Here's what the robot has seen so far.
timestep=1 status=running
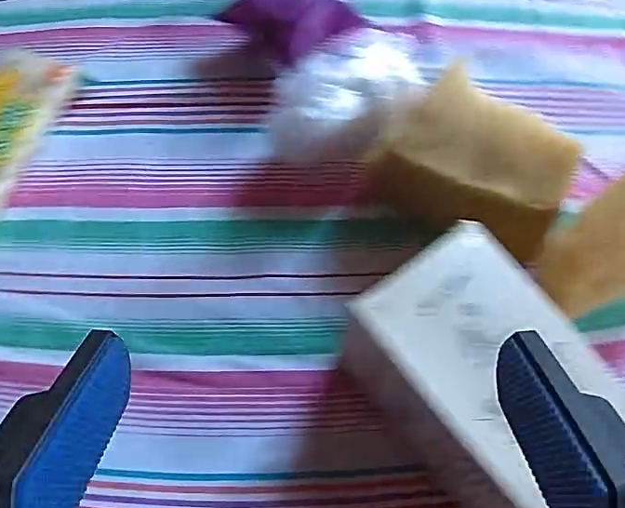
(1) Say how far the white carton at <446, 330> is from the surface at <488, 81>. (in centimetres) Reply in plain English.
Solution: The 3D distance between the white carton at <446, 330> and the surface at <488, 81> comes to 16.3cm.
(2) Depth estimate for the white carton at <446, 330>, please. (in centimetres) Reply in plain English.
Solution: From the viewpoint of this photo, the white carton at <446, 330> is 16.7cm away.
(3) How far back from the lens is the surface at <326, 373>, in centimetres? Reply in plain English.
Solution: The scene depth at the surface at <326, 373> is 21.0cm.
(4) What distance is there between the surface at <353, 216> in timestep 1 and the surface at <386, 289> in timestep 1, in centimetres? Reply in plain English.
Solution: distance from the surface at <353, 216> in timestep 1 to the surface at <386, 289> in timestep 1 is roughly 7.2cm
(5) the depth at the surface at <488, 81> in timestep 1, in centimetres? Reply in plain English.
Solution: From the lens, the surface at <488, 81> in timestep 1 is about 27.5cm away.
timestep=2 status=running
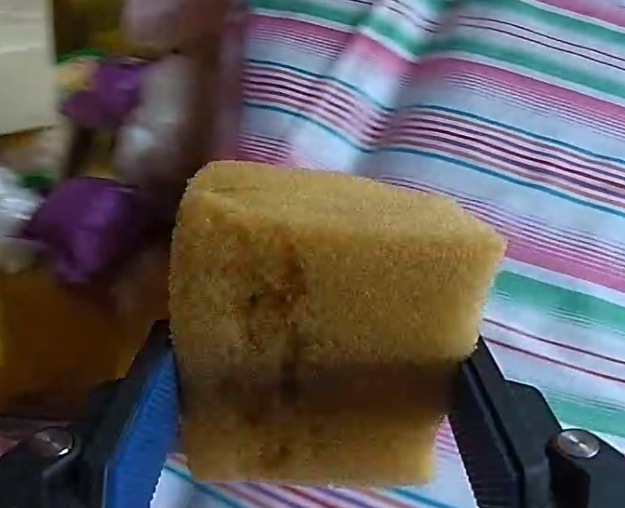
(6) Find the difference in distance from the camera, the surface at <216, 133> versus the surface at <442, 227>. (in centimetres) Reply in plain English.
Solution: The depth of the surface at <216, 133> minus the depth of the surface at <442, 227> comes out to 12.7cm.
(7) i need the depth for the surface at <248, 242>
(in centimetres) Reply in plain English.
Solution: The surface at <248, 242> is at a depth of 10.0cm.
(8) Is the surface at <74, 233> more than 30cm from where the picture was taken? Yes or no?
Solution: No
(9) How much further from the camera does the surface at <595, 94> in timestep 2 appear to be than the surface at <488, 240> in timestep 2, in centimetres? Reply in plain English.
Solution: The depth of the surface at <595, 94> in timestep 2 minus the depth of the surface at <488, 240> in timestep 2 comes out to 17.7cm.
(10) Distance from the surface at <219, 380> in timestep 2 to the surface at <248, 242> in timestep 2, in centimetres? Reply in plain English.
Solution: The Euclidean distance from the surface at <248, 242> in timestep 2 to the surface at <219, 380> in timestep 2 measures 3.0cm.
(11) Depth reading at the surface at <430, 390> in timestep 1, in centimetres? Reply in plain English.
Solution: The z-distance from the camera to the surface at <430, 390> in timestep 1 is 15.9cm.
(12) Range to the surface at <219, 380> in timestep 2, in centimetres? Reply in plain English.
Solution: From where the picture was taken, the surface at <219, 380> in timestep 2 is about 11.0cm away.
